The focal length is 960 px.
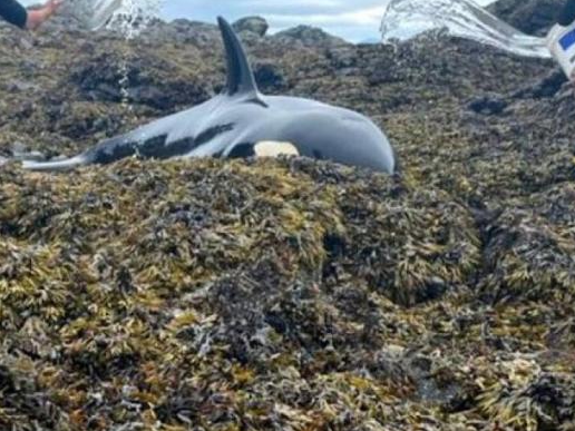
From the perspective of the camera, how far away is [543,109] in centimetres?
1198

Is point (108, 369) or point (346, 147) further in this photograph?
point (346, 147)

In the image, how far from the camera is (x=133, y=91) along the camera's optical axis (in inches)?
600

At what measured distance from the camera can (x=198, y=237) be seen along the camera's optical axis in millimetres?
5349

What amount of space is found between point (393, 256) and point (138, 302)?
76.8 inches

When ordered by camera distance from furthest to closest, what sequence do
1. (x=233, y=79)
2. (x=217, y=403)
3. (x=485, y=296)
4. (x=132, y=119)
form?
(x=132, y=119), (x=233, y=79), (x=485, y=296), (x=217, y=403)

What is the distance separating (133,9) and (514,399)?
5224 mm

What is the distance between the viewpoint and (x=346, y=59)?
17513 mm

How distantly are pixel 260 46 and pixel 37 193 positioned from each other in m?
16.7

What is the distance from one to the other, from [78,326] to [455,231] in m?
3.07

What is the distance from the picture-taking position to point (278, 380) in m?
3.70

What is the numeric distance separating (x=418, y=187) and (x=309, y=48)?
1323 cm

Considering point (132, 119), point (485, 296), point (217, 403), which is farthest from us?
point (132, 119)

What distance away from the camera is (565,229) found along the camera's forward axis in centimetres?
635

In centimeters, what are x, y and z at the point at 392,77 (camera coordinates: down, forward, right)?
(-231, 1604, 175)

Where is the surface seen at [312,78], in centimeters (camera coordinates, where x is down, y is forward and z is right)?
(-239, 1667, 43)

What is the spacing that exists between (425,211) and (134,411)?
3727mm

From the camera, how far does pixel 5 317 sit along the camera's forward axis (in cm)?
423

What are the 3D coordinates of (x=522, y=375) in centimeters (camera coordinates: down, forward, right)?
(68, 410, 98)

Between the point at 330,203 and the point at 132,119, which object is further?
the point at 132,119

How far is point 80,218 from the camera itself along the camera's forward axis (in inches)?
227

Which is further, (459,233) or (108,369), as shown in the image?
(459,233)

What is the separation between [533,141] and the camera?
10492mm
